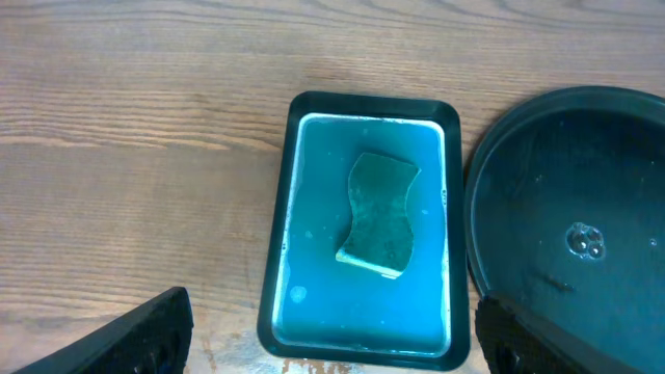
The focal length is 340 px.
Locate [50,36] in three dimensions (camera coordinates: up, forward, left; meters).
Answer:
(0.206, 0.456, 0.389)

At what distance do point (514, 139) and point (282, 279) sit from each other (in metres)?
0.310

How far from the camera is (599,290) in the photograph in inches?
13.31

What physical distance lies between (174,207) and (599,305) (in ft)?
1.486

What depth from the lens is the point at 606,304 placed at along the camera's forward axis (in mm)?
333

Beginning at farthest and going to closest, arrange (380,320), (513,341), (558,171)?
(558,171)
(380,320)
(513,341)

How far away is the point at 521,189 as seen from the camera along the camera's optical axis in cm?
37.5

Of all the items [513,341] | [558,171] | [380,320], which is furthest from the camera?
[558,171]

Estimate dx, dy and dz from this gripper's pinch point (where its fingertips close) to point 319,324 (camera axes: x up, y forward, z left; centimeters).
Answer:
(-9.9, 23.0, 1.4)

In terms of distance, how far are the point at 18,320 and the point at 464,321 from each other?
17.02 inches

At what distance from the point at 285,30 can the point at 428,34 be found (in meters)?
0.195

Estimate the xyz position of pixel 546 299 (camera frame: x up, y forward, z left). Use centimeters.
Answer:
(-11.2, 33.5, -21.1)

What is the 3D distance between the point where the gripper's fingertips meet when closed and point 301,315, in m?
0.252

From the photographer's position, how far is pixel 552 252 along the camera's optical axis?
35.1cm

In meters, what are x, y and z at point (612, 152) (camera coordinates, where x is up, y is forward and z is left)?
(0.041, 0.391, -0.325)

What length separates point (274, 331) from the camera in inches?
12.61

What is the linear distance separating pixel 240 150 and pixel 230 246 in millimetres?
113

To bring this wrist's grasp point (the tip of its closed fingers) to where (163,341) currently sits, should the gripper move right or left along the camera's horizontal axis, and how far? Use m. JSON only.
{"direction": "left", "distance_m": 0.041}

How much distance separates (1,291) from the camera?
1.111ft

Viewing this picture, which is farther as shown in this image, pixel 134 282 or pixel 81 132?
pixel 81 132

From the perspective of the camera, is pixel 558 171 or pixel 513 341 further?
pixel 558 171

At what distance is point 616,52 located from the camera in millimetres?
448

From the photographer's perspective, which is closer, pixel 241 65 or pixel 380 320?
pixel 380 320

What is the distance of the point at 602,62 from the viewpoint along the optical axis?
17.38 inches

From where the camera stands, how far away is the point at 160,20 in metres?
0.467

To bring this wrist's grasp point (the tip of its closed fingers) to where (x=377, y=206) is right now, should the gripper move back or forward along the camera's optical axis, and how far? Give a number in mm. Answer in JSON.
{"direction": "forward", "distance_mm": 249}

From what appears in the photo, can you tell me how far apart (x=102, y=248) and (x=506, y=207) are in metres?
0.437
